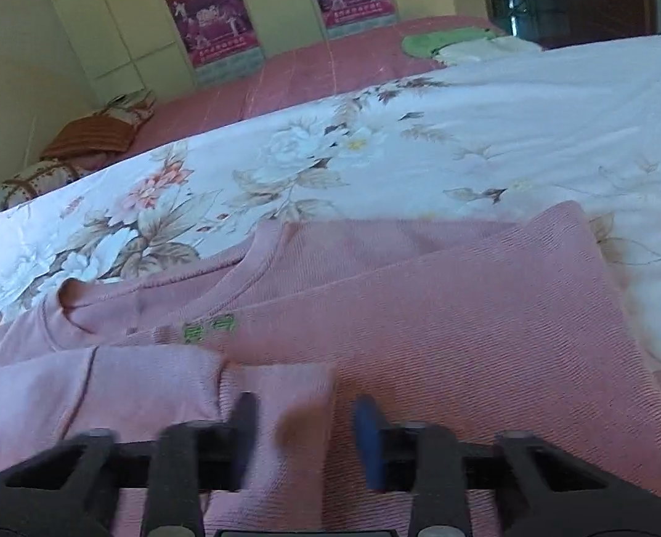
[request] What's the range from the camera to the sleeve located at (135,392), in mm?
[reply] 174 millimeters
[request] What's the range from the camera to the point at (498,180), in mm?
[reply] 289 millimeters
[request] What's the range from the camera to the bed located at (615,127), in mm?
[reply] 298 millimeters
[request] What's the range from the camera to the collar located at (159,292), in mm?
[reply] 290 millimeters
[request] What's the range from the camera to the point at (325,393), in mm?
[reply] 154 millimeters
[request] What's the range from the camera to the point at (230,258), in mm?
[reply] 299 millimeters
